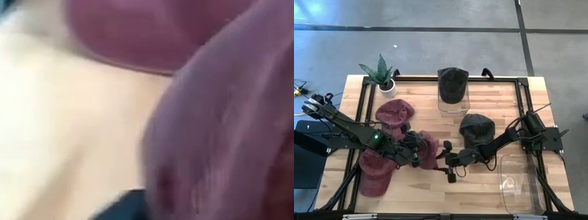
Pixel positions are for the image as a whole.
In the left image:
(1) From the camera, how far is point (20, 189)? I need it in centimeters.
Solution: Around 25.0 centimeters
(2) Point (62, 87): less than 47 centimeters from camera? Yes or no?
Solution: Yes
(3) Give an estimate of the distance between point (169, 145) and point (65, 174). I need it in centimeters.
Solution: Around 16.1 centimeters
(4) Guess how far point (211, 92) is from the lens. I need it in centimeters.
Solution: Around 10.2 centimeters
(5) What's farther from the viewpoint: point (169, 145) or point (61, 42)?
Solution: Point (61, 42)
(6) camera to point (158, 136) distance pls
I need it in centimeters.
Solution: Around 10.9 centimeters
